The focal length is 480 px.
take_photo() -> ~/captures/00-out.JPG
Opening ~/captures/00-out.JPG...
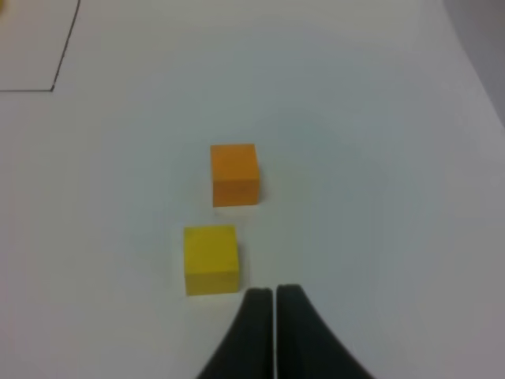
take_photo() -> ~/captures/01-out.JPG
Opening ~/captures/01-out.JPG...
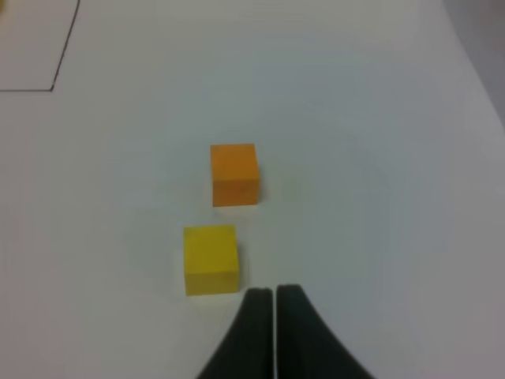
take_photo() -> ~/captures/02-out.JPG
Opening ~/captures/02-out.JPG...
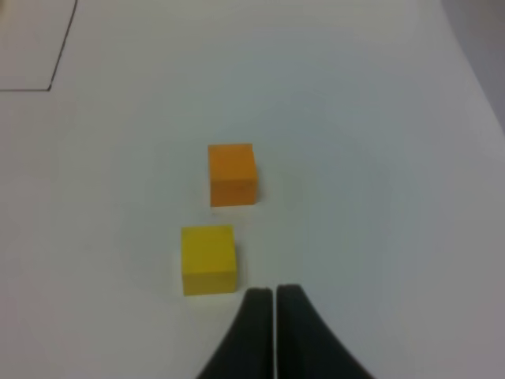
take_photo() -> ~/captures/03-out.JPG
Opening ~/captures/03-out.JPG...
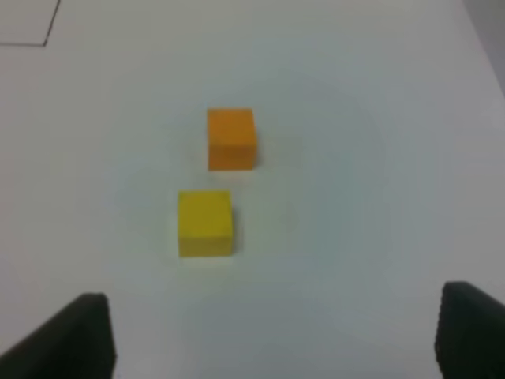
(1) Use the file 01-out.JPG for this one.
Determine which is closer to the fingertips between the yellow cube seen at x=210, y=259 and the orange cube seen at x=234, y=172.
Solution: the yellow cube
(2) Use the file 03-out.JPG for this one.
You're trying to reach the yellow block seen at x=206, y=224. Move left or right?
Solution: left
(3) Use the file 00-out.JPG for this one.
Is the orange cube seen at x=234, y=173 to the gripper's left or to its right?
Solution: left
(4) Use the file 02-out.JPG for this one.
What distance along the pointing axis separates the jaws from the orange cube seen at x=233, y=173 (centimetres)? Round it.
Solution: 28 cm
